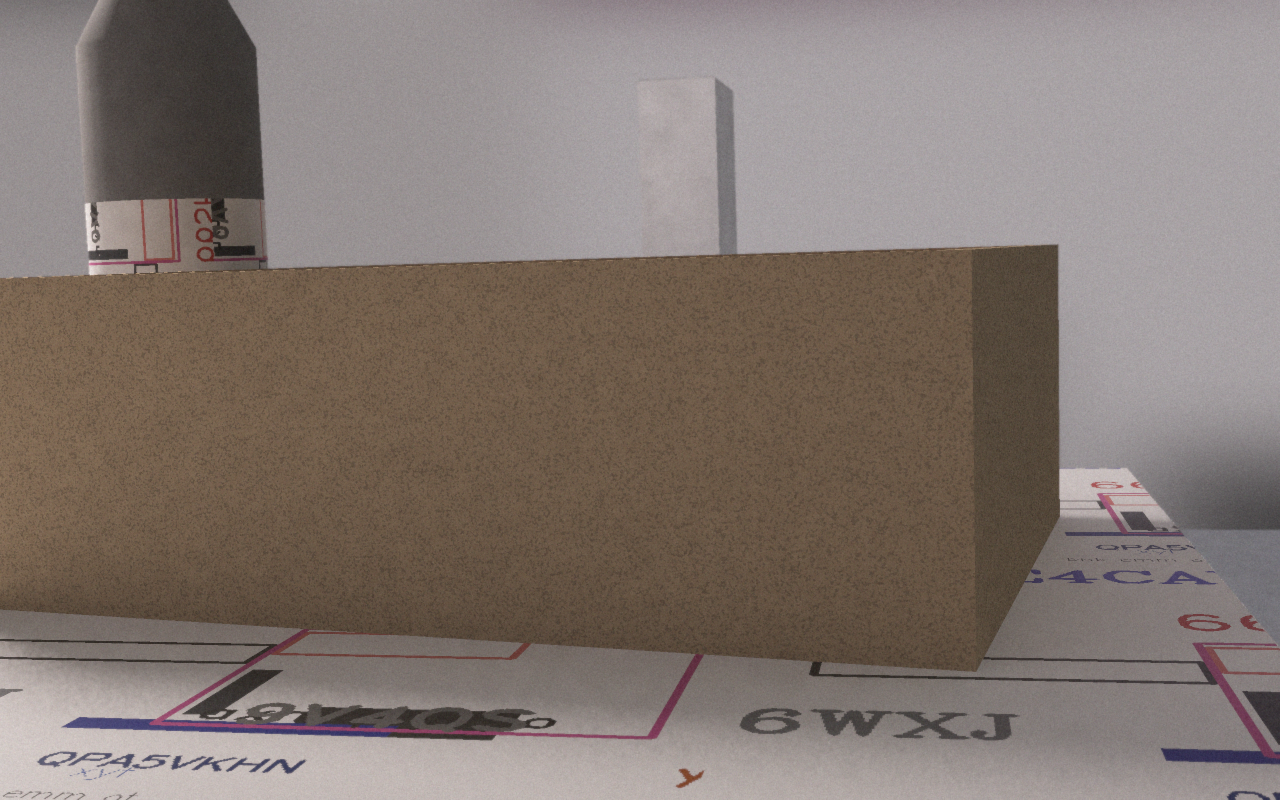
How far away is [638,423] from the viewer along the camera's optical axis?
46.8cm

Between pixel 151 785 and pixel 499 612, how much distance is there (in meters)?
0.146

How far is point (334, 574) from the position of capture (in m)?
0.511

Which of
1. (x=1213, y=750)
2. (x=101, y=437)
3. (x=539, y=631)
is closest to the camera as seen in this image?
(x=1213, y=750)

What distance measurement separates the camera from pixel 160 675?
1.522ft

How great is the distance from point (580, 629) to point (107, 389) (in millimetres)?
190

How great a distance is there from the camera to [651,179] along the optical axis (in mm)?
2476

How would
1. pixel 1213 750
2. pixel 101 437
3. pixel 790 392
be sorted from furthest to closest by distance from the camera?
pixel 101 437
pixel 790 392
pixel 1213 750

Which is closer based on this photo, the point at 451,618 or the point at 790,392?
the point at 790,392

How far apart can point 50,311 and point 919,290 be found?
30.4cm

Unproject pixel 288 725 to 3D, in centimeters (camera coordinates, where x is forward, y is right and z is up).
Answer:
(41.0, -9.3, -8.6)

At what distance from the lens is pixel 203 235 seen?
755 millimetres

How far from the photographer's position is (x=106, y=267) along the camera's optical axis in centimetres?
75.8

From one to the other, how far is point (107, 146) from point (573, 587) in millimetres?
402

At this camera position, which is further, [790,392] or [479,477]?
[479,477]

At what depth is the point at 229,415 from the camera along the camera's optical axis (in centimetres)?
51.9

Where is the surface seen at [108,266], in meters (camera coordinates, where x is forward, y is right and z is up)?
(0.756, -0.261, 0.065)

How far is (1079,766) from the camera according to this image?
0.358m

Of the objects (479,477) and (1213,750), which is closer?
(1213,750)

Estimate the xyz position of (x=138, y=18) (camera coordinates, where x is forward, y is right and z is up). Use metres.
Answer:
(0.743, -0.242, 0.184)

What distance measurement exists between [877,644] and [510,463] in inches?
4.97

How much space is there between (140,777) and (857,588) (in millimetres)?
203

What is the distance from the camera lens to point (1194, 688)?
0.417m
